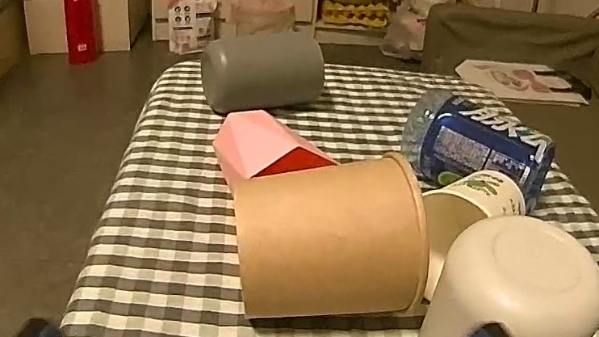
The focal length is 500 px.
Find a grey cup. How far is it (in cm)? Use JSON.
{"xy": [262, 73], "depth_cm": 43.1}
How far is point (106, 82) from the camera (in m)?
1.71
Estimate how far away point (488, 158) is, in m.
0.32
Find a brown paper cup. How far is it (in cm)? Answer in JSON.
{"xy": [331, 238], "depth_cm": 22.0}
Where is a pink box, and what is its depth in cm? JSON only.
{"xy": [266, 149], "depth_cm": 29.7}
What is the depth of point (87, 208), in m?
1.12
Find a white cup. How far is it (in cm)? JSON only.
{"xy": [517, 278], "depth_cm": 15.3}
